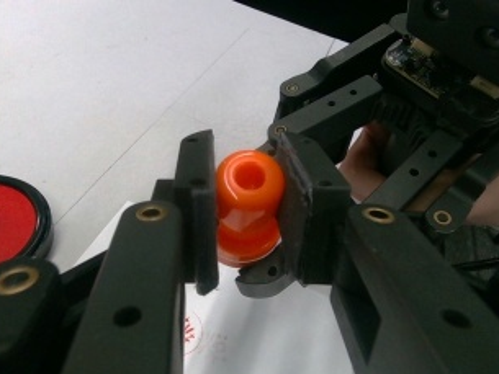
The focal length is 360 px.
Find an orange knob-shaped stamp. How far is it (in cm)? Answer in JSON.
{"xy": [251, 183], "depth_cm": 9.8}
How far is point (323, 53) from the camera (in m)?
0.39
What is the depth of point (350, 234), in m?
0.07
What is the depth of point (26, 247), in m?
0.17
